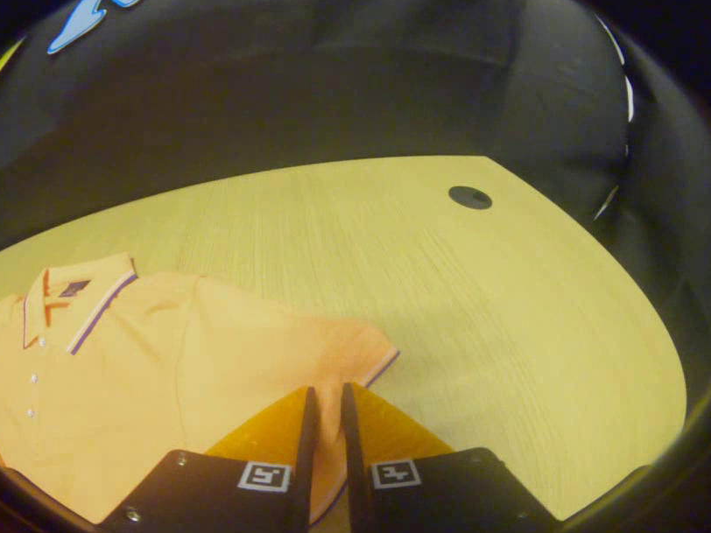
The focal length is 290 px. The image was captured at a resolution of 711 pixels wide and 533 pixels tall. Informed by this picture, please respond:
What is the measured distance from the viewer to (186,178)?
0.316m

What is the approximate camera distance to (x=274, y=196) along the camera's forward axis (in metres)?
0.286

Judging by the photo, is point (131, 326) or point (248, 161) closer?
point (131, 326)

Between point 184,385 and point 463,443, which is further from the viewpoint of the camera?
point 184,385

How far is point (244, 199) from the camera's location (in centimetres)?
28.1

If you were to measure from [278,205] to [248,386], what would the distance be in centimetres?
20.1

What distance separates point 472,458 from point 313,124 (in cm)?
38.1

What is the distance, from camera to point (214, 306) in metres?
0.183

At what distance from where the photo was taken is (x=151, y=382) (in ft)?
0.445

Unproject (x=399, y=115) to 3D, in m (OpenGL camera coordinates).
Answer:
(0.066, 0.233, -0.327)

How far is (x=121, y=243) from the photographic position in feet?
0.751

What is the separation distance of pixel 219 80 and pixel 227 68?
0.020 meters

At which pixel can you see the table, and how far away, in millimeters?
(466,299), 191 millimeters

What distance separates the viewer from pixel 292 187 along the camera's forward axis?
29.9cm

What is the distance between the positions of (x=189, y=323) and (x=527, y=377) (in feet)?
0.781

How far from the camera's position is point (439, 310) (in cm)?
18.4

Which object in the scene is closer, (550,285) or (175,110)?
(550,285)

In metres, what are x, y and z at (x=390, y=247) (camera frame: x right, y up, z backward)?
(0.029, 0.018, -0.229)
